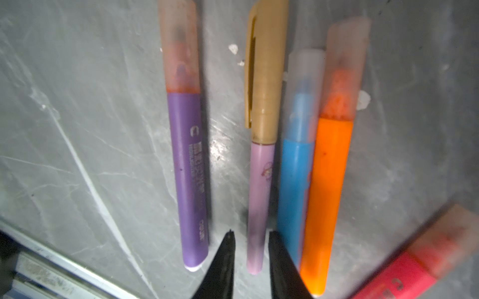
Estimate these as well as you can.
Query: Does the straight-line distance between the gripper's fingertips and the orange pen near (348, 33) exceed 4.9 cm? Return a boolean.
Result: True
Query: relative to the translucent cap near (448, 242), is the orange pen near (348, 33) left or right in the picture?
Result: Left
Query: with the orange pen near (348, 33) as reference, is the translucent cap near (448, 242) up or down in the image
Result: Down
